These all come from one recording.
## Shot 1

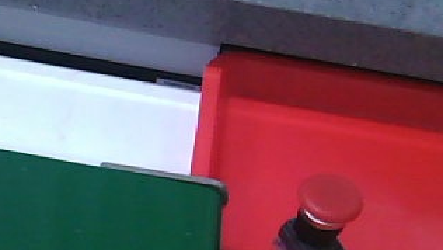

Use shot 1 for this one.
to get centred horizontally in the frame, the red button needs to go left.
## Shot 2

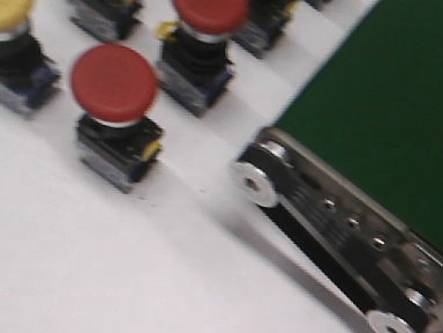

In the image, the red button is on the left.
